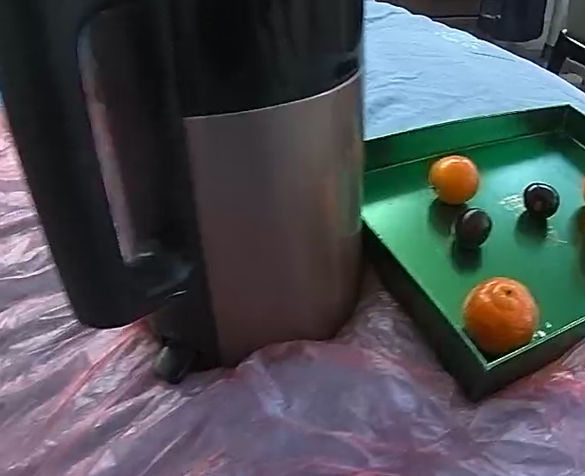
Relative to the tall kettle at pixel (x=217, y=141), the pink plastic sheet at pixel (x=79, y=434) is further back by 40 millimetres.
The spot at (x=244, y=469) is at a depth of 227 millimetres.
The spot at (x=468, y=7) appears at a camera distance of 1825 millimetres.
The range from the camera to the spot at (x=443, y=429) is 243 millimetres.
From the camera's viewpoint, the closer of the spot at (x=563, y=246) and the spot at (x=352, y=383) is the spot at (x=352, y=383).
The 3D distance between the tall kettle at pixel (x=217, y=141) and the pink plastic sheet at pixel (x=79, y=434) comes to 167 millimetres.
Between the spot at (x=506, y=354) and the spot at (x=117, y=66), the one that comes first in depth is the spot at (x=117, y=66).
